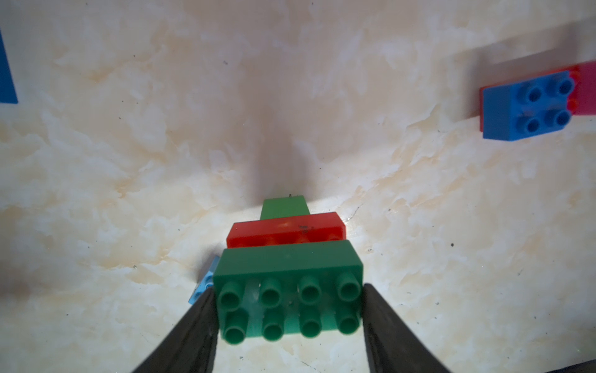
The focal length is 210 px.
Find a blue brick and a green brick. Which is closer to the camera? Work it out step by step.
Blue brick: at (524, 108), depth ≈ 12.3 cm
Green brick: at (259, 277), depth ≈ 8.3 cm
Compare the depths: 8.3 < 12.3
Answer: green brick
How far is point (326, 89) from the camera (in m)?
0.150
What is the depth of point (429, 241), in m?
0.184
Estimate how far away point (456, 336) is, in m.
0.211
